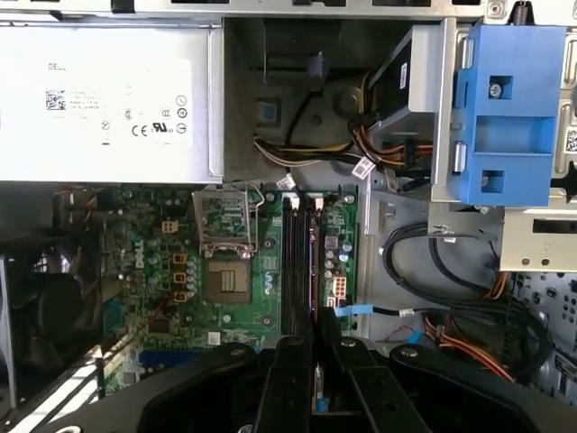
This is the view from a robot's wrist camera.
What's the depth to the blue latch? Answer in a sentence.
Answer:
The depth is 16.3 cm.
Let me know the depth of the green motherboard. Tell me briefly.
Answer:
Approximately 33.1 cm.
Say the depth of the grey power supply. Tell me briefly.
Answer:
Maybe 17.7 cm.
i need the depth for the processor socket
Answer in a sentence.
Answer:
It's about 33.3 cm away.
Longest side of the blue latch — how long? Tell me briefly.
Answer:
8.1 cm.
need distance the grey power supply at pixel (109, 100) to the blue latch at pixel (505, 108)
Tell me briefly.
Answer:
19.0 cm
